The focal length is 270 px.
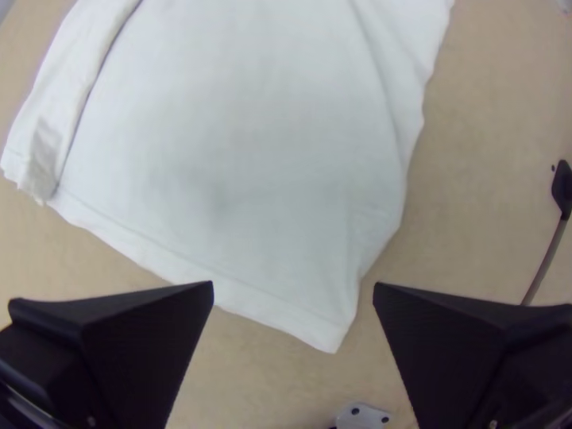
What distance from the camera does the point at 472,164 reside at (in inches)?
6.74

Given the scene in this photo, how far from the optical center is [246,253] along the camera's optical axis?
0.178 metres

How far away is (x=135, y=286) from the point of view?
0.594 feet

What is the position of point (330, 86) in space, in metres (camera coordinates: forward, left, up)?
(0.165, -0.029, 0.085)

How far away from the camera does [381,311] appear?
100 millimetres

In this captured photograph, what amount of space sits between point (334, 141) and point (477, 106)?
0.125 meters

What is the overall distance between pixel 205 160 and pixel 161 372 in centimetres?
13.4

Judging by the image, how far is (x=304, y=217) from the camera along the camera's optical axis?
0.175 metres

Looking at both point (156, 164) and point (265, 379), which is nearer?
point (156, 164)

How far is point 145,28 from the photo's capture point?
0.515ft

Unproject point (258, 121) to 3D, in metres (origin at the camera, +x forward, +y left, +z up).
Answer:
(0.168, 0.018, 0.059)

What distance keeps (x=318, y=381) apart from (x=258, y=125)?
0.198 metres

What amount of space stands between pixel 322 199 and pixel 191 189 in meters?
0.086

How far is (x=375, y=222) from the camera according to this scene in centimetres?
17.6

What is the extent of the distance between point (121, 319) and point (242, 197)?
0.127 metres

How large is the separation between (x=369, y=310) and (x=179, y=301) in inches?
5.81

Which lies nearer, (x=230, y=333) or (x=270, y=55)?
(x=270, y=55)

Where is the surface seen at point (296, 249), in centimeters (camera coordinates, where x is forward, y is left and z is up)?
(17.8, -0.7, -2.3)

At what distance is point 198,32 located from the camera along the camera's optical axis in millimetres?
159

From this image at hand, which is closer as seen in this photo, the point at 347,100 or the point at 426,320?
the point at 426,320

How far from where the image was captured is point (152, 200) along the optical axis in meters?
0.173
